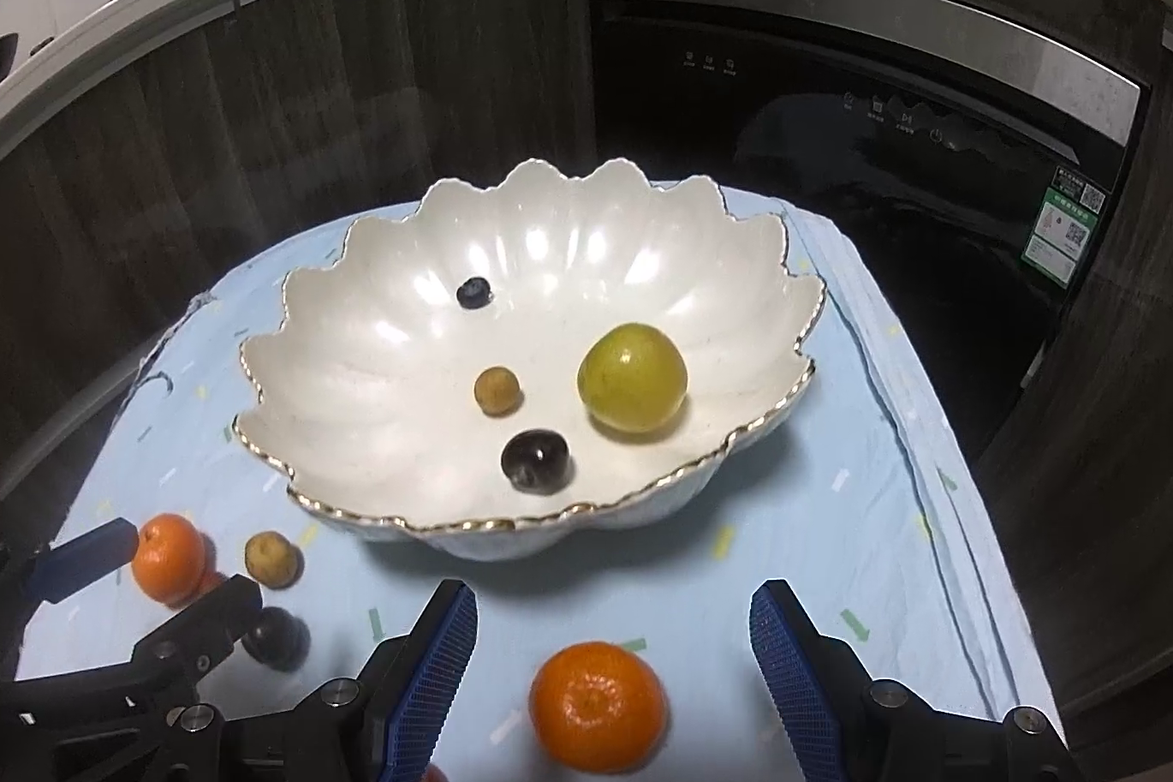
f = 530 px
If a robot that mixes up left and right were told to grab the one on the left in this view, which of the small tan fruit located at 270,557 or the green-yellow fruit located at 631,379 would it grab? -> the green-yellow fruit
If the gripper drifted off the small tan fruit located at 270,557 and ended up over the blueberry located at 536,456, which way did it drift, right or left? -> right
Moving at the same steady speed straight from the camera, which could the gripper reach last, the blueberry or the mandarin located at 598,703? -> the blueberry
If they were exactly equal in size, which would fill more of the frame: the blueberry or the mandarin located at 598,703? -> the mandarin
